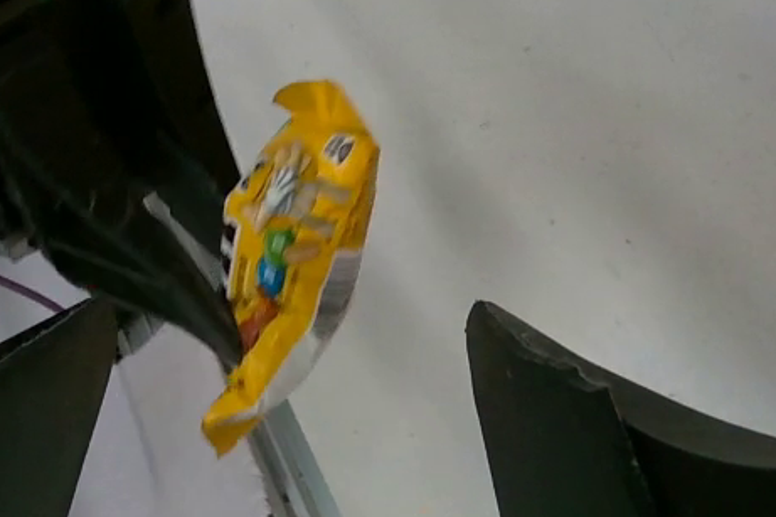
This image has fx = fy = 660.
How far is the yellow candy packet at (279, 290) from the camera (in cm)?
19.9
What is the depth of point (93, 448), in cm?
55.8
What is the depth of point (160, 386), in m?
0.506
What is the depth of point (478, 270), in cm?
35.3
